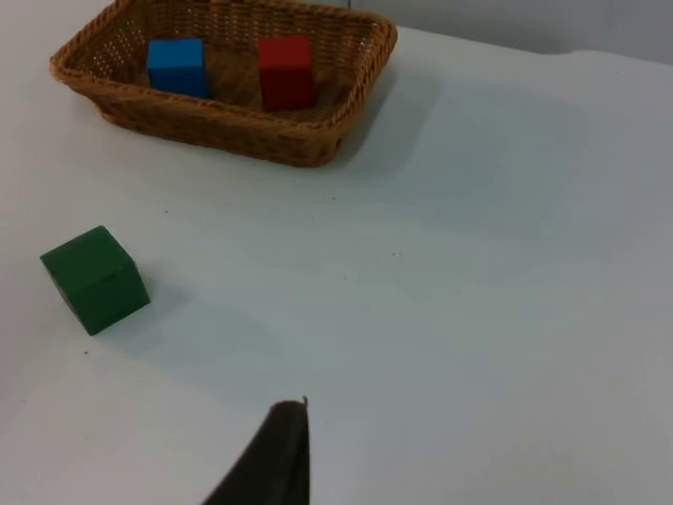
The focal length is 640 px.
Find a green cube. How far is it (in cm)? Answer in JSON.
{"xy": [96, 278], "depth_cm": 44.5}
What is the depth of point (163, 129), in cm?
60.7
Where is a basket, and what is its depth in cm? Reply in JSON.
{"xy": [226, 130], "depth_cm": 57.0}
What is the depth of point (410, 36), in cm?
73.2
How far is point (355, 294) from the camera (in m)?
0.491
